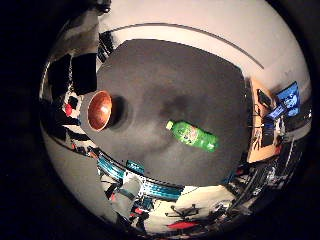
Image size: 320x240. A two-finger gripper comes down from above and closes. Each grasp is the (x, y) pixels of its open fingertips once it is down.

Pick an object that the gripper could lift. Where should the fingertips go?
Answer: [[184, 147], [195, 122]]

